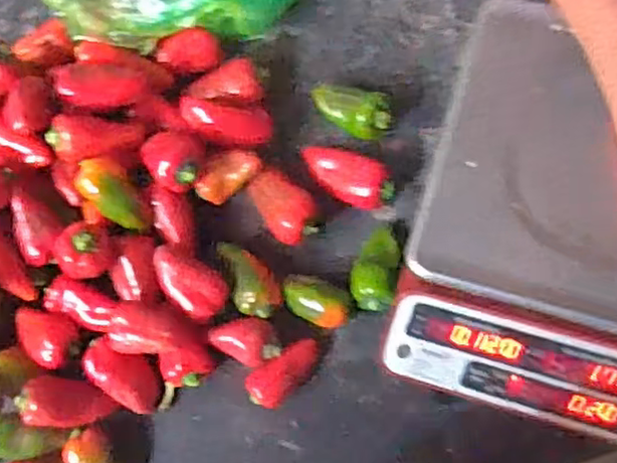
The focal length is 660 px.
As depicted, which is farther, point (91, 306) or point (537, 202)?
point (91, 306)

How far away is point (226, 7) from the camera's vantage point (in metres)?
0.611

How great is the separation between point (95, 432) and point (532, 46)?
0.495m

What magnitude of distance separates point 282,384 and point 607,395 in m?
0.261

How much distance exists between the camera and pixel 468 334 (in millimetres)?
538

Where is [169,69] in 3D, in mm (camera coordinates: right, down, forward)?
(-136, -153, 635)

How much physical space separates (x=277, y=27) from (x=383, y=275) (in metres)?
0.264

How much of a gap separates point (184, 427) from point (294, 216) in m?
0.223

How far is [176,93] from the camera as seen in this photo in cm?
63.1

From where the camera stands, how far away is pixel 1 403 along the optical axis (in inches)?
22.50

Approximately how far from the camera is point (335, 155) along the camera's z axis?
61.6 centimetres

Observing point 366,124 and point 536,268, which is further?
point 366,124

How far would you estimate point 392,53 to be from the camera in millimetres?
653

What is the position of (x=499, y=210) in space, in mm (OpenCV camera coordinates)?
(141, -13, 514)

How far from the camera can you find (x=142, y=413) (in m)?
0.588

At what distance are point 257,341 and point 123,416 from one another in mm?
150

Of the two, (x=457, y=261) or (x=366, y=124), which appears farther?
(x=366, y=124)

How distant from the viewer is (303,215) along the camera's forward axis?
596 mm

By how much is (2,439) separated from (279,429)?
255mm

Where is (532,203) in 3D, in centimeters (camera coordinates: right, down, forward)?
(16.6, -1.8, 51.9)

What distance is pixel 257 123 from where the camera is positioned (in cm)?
61.8
